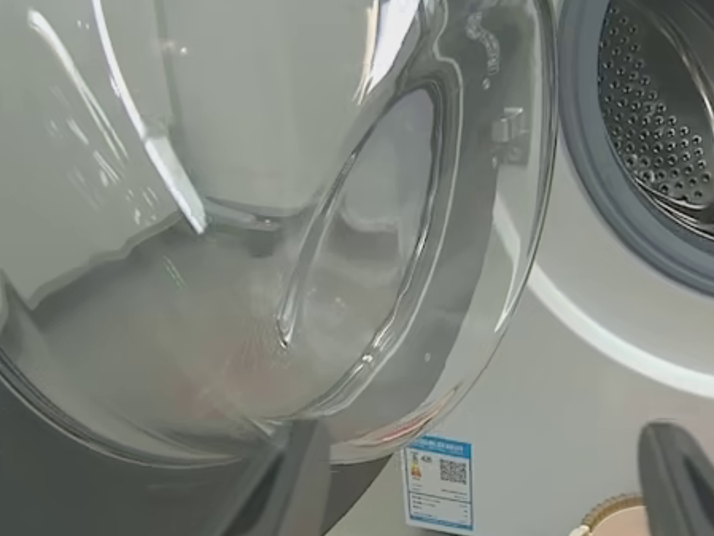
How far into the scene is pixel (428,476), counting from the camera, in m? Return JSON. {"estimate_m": 0.695}
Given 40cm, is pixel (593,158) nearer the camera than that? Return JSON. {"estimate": false}
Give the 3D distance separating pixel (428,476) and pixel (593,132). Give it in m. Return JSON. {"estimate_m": 0.338}
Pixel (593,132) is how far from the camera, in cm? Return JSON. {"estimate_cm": 55.1}
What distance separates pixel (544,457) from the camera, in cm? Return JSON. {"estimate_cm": 65.3}
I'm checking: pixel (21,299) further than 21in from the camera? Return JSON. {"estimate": false}
